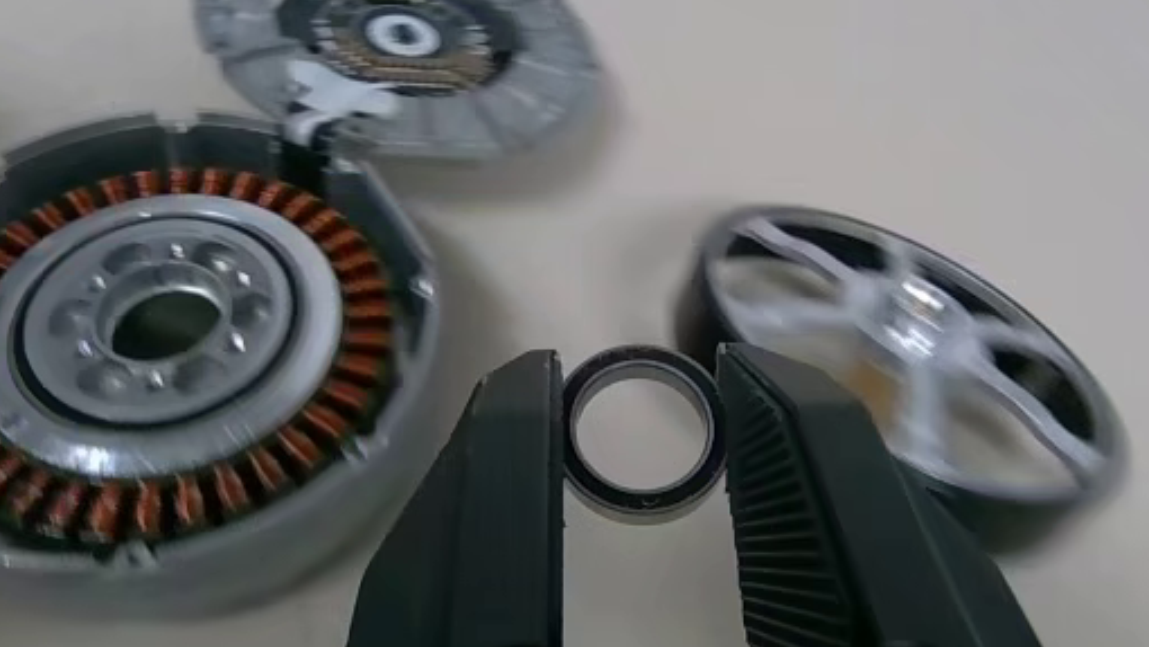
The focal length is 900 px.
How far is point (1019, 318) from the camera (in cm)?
17.5
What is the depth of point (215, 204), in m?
0.16
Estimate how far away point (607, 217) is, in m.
0.20
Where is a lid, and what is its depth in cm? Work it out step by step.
Position in the image: (408, 30)
Edges: (194, 9), (592, 59)
Span in the image = sqrt((592 - 194)^2 + (59 - 9)^2) = 401 px
Physical span ≈ 8.8 cm
Distance from the camera = focal length * physical span / span in the image = 900 * 8.8 / 401 = 19.8 cm
